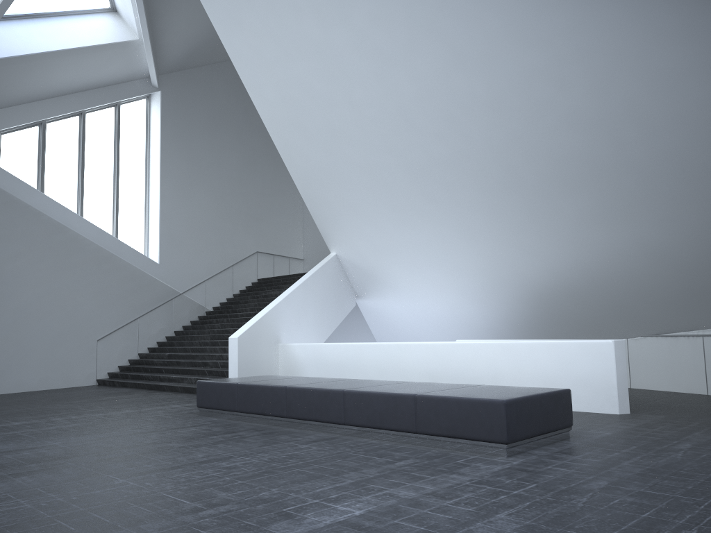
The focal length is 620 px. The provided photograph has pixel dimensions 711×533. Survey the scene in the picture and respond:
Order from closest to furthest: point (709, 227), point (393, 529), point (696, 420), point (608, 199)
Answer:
point (393, 529), point (696, 420), point (709, 227), point (608, 199)

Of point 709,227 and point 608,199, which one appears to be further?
point 608,199

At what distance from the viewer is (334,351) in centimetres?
1337

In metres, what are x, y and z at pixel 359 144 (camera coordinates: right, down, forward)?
(0.08, -2.68, 13.47)

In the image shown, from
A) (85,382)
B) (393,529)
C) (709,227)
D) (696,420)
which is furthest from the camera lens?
(85,382)

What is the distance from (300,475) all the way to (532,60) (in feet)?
22.6

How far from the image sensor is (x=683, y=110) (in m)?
8.38

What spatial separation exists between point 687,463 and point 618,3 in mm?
5572

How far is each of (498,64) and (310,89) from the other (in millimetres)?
4664

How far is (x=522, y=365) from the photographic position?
1019 cm

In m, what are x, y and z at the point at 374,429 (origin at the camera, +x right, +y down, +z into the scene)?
(0.23, 1.96, 7.37)

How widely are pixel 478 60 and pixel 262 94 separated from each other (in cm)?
605

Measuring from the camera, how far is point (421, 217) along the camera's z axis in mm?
14280

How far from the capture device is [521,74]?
9507mm

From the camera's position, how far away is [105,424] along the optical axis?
9291 millimetres

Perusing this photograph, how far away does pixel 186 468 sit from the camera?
19.8ft

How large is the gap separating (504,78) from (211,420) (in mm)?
7043

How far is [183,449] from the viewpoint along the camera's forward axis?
704 centimetres

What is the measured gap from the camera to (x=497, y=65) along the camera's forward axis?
31.6 ft

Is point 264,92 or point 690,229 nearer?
point 690,229

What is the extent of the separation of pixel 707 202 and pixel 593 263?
2865mm

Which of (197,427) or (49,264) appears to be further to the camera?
(49,264)

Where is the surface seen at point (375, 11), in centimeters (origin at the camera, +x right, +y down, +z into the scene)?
(34, -425, 1025)
